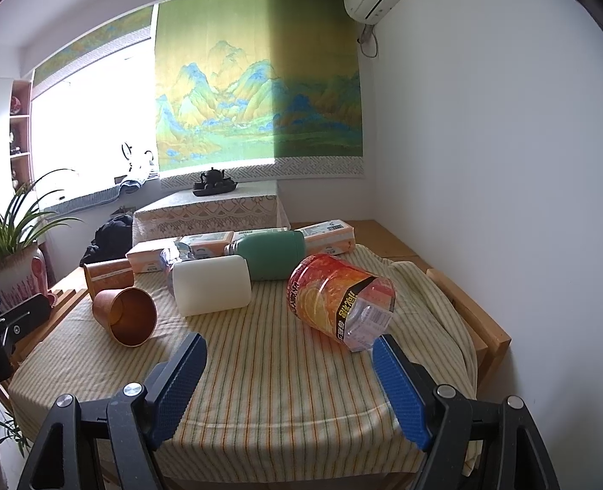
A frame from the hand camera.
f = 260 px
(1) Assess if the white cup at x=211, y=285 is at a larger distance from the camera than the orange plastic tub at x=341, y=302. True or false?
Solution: true
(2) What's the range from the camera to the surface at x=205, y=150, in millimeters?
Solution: approximately 1660 mm
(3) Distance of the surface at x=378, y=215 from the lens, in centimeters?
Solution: approximately 184.9 cm
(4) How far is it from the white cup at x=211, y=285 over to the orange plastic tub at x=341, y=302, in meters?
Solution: approximately 0.166 m
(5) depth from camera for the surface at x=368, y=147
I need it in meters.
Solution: approximately 1.757 m
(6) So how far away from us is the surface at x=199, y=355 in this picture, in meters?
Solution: approximately 0.098 m
